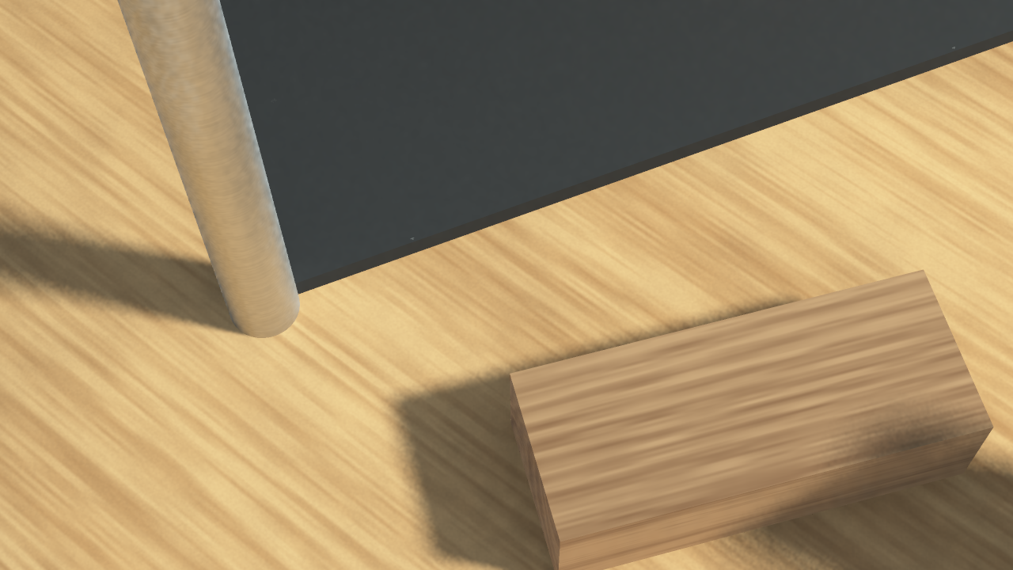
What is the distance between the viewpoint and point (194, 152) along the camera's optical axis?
31.6cm

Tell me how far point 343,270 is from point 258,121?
0.048 meters

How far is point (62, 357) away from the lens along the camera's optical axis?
38.6 centimetres

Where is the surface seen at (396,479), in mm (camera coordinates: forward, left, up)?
(371, 25, -44)

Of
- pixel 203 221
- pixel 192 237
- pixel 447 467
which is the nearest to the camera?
pixel 203 221

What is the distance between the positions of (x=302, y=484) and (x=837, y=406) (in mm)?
121

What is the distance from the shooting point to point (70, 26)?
431mm

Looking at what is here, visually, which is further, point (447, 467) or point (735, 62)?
point (735, 62)

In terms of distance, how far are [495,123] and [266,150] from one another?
57 millimetres

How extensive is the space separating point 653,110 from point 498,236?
5.1cm

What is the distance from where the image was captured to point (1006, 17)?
42.3cm

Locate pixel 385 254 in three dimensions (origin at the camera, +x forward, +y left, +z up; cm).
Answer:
(39.3, 2.9, 0.7)

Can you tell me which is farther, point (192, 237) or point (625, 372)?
point (192, 237)

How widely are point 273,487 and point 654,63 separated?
14.4 centimetres

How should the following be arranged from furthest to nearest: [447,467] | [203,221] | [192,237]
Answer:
[192,237]
[447,467]
[203,221]

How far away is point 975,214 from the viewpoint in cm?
40.2

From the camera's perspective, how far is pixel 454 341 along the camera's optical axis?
387mm

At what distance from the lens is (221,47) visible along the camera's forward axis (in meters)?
0.294

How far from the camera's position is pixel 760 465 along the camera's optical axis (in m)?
0.343

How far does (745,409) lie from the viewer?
0.349 m

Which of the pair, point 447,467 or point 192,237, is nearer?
point 447,467

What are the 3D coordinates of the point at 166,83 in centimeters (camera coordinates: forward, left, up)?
(29.5, 6.2, 3.6)
